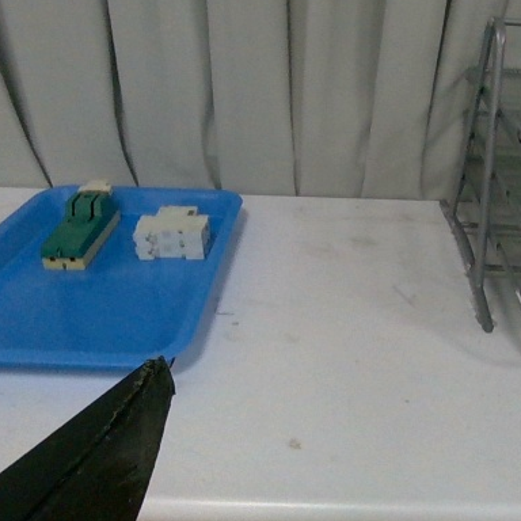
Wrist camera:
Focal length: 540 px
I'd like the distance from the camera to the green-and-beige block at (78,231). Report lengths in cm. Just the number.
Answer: 60.9
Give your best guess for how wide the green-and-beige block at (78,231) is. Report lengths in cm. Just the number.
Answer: 5.6
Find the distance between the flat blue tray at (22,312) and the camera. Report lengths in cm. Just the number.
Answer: 53.1
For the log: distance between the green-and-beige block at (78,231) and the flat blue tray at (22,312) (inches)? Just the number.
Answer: 4.6
